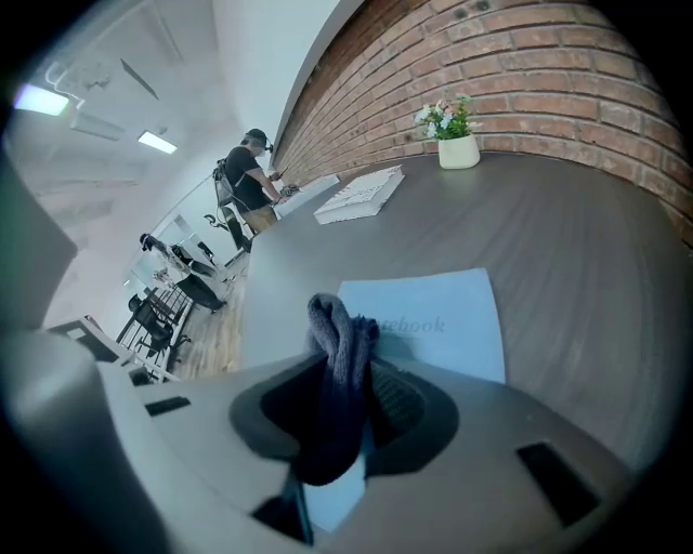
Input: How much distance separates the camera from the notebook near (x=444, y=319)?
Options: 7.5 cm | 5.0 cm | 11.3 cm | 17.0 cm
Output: 11.3 cm
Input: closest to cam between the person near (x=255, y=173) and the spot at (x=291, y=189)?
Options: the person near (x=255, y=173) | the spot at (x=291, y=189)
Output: the person near (x=255, y=173)
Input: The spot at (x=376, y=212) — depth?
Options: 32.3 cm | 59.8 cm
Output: 32.3 cm
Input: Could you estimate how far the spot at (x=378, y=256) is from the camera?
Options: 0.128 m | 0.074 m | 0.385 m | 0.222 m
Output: 0.222 m
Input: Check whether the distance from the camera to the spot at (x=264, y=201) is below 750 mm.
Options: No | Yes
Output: No
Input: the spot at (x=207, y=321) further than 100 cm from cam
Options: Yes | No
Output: Yes
